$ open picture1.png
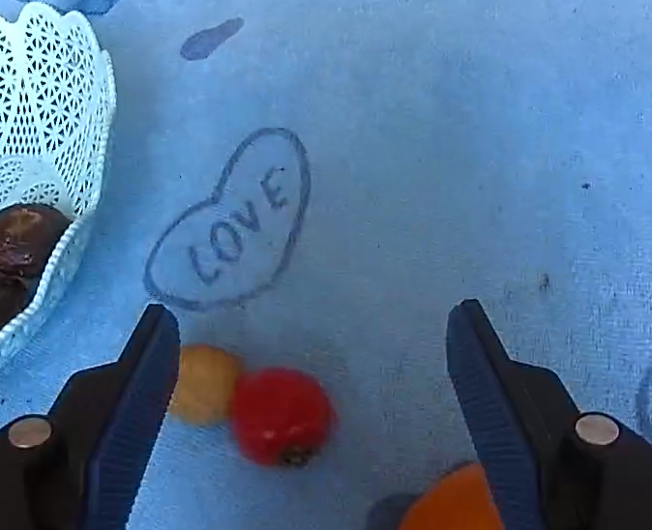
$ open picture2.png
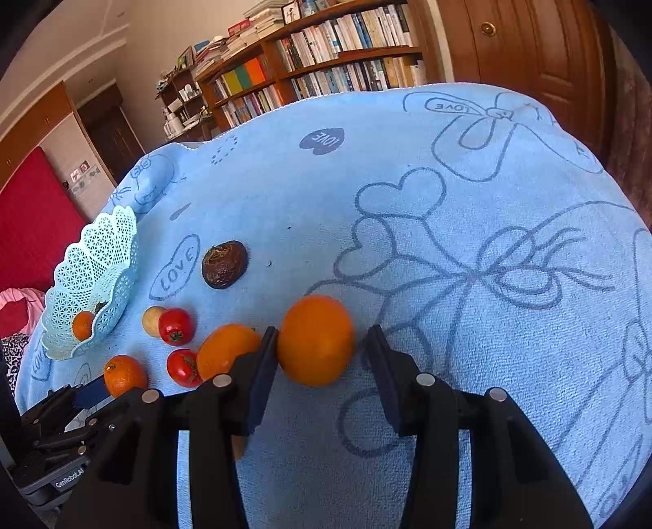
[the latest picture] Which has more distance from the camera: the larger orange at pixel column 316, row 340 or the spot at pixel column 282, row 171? The spot at pixel column 282, row 171
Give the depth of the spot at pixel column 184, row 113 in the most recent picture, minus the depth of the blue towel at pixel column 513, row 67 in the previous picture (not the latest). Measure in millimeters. 1654 mm
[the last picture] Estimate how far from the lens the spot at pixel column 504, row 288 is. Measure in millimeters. 116 mm
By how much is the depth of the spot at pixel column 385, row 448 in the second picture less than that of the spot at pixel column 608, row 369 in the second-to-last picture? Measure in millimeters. 63 mm
